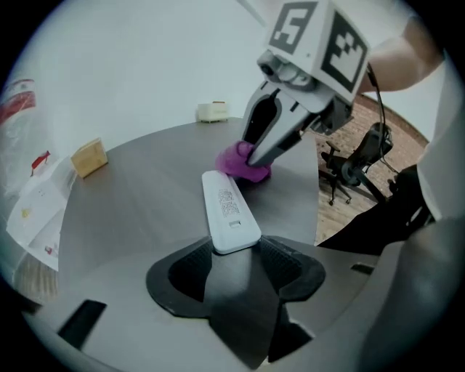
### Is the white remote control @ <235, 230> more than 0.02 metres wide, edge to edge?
Yes

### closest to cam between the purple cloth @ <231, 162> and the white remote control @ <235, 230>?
The white remote control

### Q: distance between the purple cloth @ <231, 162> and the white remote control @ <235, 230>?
88 millimetres

